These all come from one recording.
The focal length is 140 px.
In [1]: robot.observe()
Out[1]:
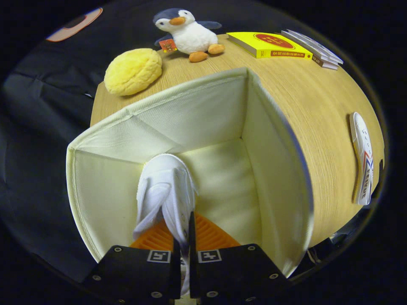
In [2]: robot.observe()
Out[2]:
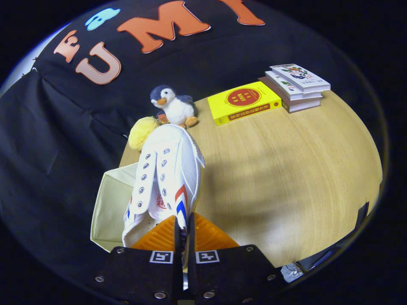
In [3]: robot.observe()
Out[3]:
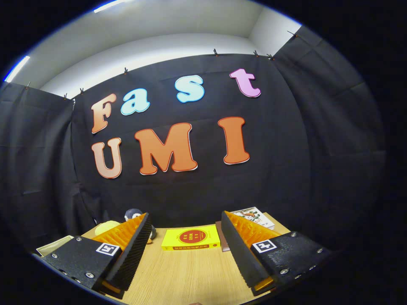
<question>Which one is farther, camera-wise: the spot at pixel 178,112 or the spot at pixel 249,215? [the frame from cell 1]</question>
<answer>The spot at pixel 249,215, I'd say.</answer>
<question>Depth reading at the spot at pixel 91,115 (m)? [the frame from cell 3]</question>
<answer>I'd say 0.869 metres.</answer>
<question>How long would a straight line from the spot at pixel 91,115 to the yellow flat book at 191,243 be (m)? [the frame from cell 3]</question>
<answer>Estimated: 1.291 metres.</answer>
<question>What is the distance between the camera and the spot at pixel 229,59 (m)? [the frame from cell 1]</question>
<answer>About 0.289 metres from the camera.</answer>
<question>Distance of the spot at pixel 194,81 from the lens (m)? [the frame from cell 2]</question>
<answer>0.643 metres, roughly.</answer>
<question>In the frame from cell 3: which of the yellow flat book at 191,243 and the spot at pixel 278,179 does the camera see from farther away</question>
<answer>The spot at pixel 278,179 sits farther back.</answer>
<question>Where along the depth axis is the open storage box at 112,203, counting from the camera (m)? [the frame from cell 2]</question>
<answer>I'd say 0.343 metres.</answer>
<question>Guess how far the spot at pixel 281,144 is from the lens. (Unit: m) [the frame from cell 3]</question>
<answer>Around 0.809 metres.</answer>
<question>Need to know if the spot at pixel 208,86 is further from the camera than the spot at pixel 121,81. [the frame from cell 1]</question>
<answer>No.</answer>
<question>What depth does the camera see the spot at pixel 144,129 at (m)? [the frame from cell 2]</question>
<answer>Estimated at 0.536 metres.</answer>
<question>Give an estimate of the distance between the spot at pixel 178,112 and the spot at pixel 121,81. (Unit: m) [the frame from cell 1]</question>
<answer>About 0.259 metres apart.</answer>
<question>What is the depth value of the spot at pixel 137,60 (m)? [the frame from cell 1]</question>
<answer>Estimated at 0.223 metres.</answer>
